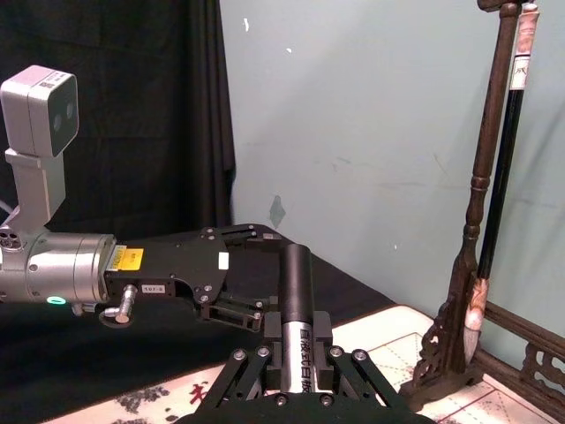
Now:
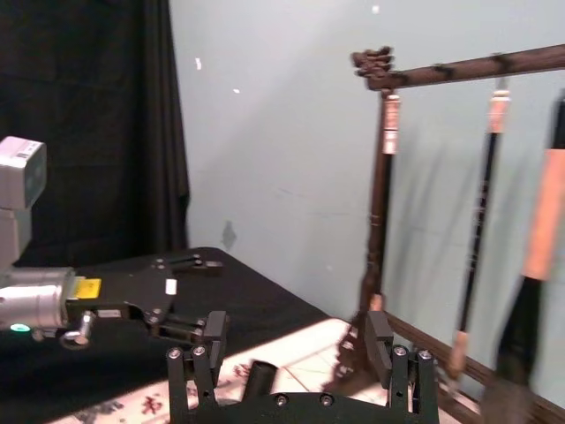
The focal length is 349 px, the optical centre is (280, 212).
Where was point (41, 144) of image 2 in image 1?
[71, 77]
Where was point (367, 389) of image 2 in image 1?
[456, 395]
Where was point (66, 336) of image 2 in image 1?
[106, 312]
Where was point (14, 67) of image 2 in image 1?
[60, 32]
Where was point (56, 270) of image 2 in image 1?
[94, 237]
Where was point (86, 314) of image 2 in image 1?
[128, 289]
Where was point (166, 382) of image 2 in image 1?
[216, 370]
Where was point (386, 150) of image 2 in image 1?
[514, 85]
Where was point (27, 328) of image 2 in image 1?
[63, 300]
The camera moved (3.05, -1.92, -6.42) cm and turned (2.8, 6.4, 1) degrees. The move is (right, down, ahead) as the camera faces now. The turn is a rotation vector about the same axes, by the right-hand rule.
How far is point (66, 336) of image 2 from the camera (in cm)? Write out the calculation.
In image 1: (106, 312)
Lens distortion: small
With the camera's turn undone = (106, 312) rotated by (-2.8, -6.4, -1) degrees = (53, 342)
Shift in x = 53 - 66 = -13 px
Pixels from centre = 53 - 280 = -227 px
Depth = (focal length * move right - pixels from centre * move ahead) / shift = (349 * 3.05 - (-227) * (-6.42)) / (-13) = (1064.45 - 1457.34) / (-13) = -392.89 / (-13) = 30.2 cm
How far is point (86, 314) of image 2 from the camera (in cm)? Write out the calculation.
In image 1: (128, 289)
Lens distortion: small
With the camera's turn undone = (128, 289) rotated by (-2.8, -6.4, -1) degrees = (78, 315)
Shift in x = 78 - 86 = -8 px, too small to triangulate
Estimated depth: about 32.0 cm
